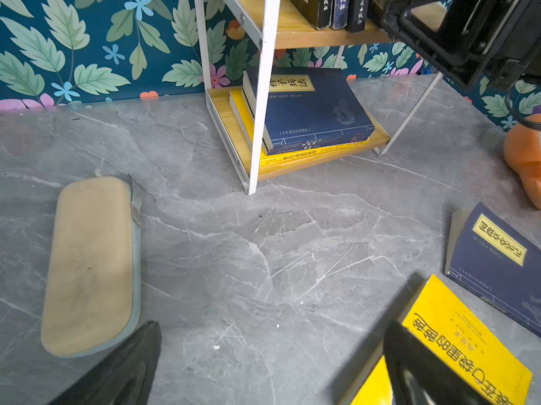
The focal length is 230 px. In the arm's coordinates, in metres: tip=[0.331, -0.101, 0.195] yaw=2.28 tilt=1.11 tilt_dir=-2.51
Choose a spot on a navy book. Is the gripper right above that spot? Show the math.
Navy book: pixel (497, 265)
Going straight down, the gripper lands at: (243, 366)
Offset right in the picture: about 0.381 m
Offset up in the picture: about 0.122 m
Picture right, in the arm's axes = (cos(yaw), sin(yaw)) = (cos(2.28), sin(2.28)) = (-0.651, 0.759)
Picture up, in the arm's axes = (-sin(yaw), cos(yaw)) = (-0.759, -0.651)
Move = offset right * picture right + offset up * picture up = 0.381 * (-0.651, 0.759) + 0.122 * (-0.759, -0.651) = (-0.341, 0.210) m
New position = tip + move = (0.331, -0.101) + (-0.341, 0.210) = (-0.010, 0.109) m
Length of the move = sqrt((-0.341)^2 + 0.210^2) = 0.400 m
Lined up (within 0.02 m)? 0.400 >= 0.02, so no
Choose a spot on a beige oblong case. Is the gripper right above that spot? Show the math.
Beige oblong case: pixel (91, 307)
Going straight down, the gripper lands at: (243, 366)
Offset right in the picture: about -0.142 m
Offset up in the picture: about 0.039 m
Picture right, in the arm's axes = (cos(yaw), sin(yaw)) = (cos(2.28), sin(2.28)) = (-0.651, 0.759)
Picture up, in the arm's axes = (-sin(yaw), cos(yaw)) = (-0.759, -0.651)
Move = offset right * picture right + offset up * picture up = -0.142 * (-0.651, 0.759) + 0.039 * (-0.759, -0.651) = (0.063, -0.133) m
New position = tip + move = (0.331, -0.101) + (0.063, -0.133) = (0.394, -0.234) m
Length of the move = sqrt(0.063^2 + (-0.133)^2) = 0.147 m
Lined up (within 0.02 m)? 0.147 >= 0.02, so no
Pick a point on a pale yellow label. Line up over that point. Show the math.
Pale yellow label: pixel (492, 234)
Going straight down, the gripper lands at: (243, 366)
Offset right in the picture: about 0.385 m
Offset up in the picture: about 0.163 m
Picture right, in the arm's axes = (cos(yaw), sin(yaw)) = (cos(2.28), sin(2.28)) = (-0.651, 0.759)
Picture up, in the arm's axes = (-sin(yaw), cos(yaw)) = (-0.759, -0.651)
Move = offset right * picture right + offset up * picture up = 0.385 * (-0.651, 0.759) + 0.163 * (-0.759, -0.651) = (-0.374, 0.186) m
New position = tip + move = (0.331, -0.101) + (-0.374, 0.186) = (-0.043, 0.085) m
Length of the move = sqrt((-0.374)^2 + 0.186^2) = 0.418 m
Lined up before moving (within 0.02 m)? 0.418 >= 0.02, so no
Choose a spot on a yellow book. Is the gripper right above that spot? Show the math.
Yellow book: pixel (237, 103)
Going straight down, the gripper lands at: (243, 366)
Offset right in the picture: about -0.038 m
Offset up in the picture: about 0.328 m
Picture right, in the arm's axes = (cos(yaw), sin(yaw)) = (cos(2.28), sin(2.28)) = (-0.651, 0.759)
Picture up, in the arm's axes = (-sin(yaw), cos(yaw)) = (-0.759, -0.651)
Move = offset right * picture right + offset up * picture up = -0.038 * (-0.651, 0.759) + 0.328 * (-0.759, -0.651) = (-0.224, -0.242) m
New position = tip + move = (0.331, -0.101) + (-0.224, -0.242) = (0.107, -0.343) m
Length of the move = sqrt((-0.224)^2 + (-0.242)^2) = 0.330 m
Lined up (within 0.02 m)? 0.330 >= 0.02, so no
